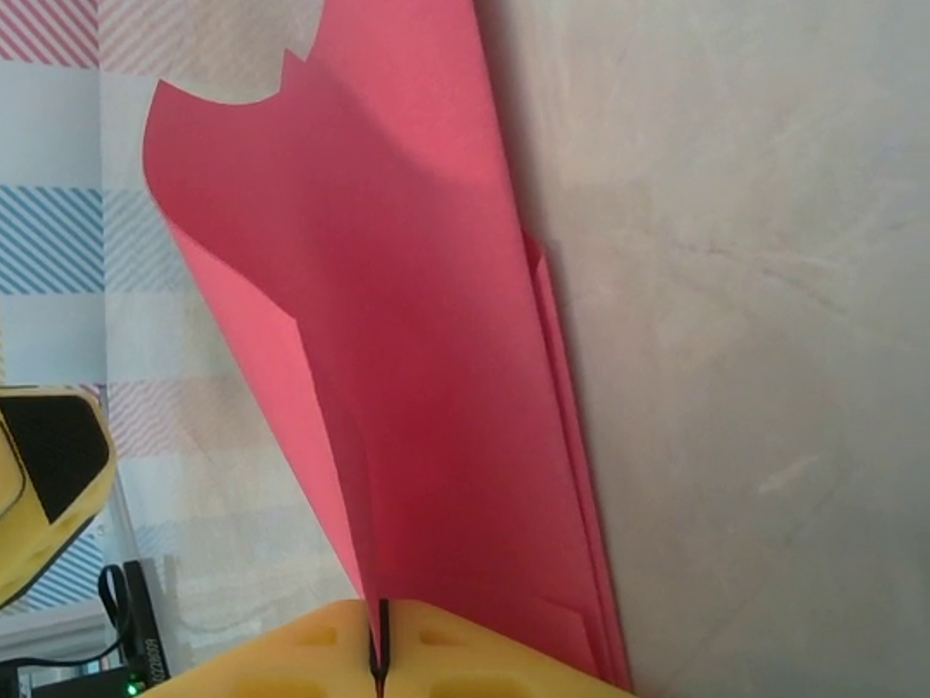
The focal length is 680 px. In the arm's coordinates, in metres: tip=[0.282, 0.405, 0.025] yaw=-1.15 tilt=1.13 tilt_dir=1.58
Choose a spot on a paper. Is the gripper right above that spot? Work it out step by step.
Paper: pixel (337, 209)
Spot straight below the gripper: (466, 615)
Error right in the picture ~ -0.017 m
Error up in the picture ~ 0.060 m
Picture right, in the arm's axes = (cos(yaw), sin(yaw)) = (cos(-1.15), sin(-1.15)) = (0.408, -0.913)
Picture up, in the arm's axes = (-sin(yaw), cos(yaw)) = (0.913, 0.408)
Move = error right * picture right + error up * picture up = -0.017 * (0.408, -0.913) + 0.060 * (0.913, 0.408) = (0.048, 0.040) m
Target = tip + move = (0.282, 0.405) + (0.048, 0.040) = (0.330, 0.445) m
Length of the move = sqrt(0.048**2 + 0.040**2) = 0.062 m
Lined up (within 0.02 m)? 0.062 >= 0.02, so no
